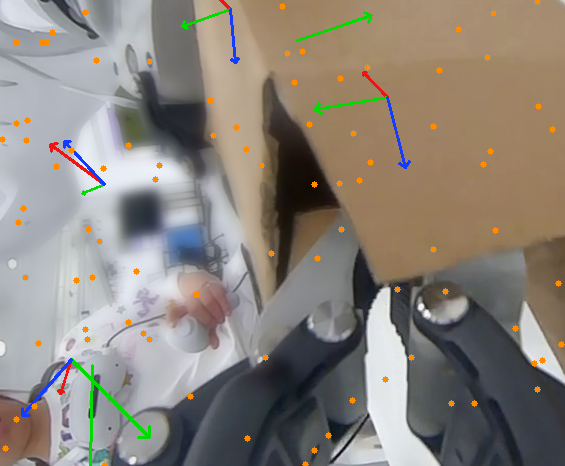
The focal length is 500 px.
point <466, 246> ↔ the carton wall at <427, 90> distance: 3.0 centimetres
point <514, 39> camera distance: 9.3 centimetres
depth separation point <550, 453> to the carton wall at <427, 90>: 2.4 centimetres
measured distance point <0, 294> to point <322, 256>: 664.3 centimetres
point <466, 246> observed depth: 7.7 centimetres
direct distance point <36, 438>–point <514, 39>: 112.2 centimetres
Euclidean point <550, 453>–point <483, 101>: 6.0 centimetres
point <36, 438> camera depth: 102.3 centimetres
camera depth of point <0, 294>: 603.0 centimetres
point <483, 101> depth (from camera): 8.6 centimetres
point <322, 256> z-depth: 10.7 centimetres
